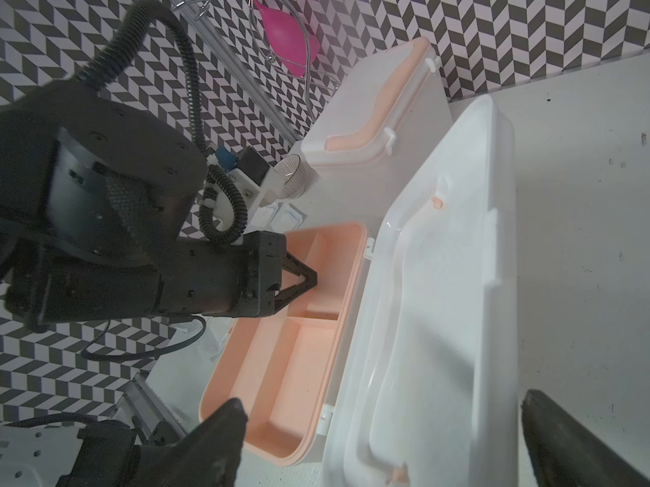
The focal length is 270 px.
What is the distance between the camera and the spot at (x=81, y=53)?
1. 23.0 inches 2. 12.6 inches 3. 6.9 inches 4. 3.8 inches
1. 23.0 inches
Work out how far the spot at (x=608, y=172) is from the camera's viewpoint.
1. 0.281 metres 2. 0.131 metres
1. 0.281 metres
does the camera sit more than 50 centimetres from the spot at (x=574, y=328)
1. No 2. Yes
1. No
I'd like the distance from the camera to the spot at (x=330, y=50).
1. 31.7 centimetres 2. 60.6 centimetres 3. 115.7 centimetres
2. 60.6 centimetres
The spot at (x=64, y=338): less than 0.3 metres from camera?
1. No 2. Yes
1. No
